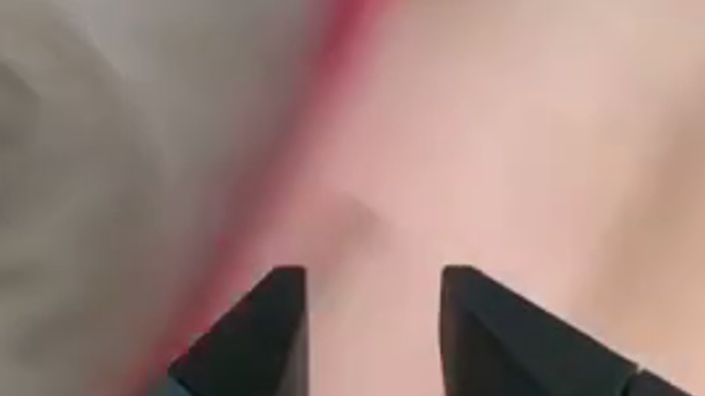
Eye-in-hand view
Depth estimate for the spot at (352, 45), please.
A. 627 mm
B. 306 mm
B. 306 mm
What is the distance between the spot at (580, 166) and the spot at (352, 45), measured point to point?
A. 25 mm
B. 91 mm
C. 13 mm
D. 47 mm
B. 91 mm
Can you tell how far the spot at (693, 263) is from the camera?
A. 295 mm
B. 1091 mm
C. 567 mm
A. 295 mm
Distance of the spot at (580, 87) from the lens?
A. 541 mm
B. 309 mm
B. 309 mm
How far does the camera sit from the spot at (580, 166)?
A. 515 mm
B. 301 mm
B. 301 mm
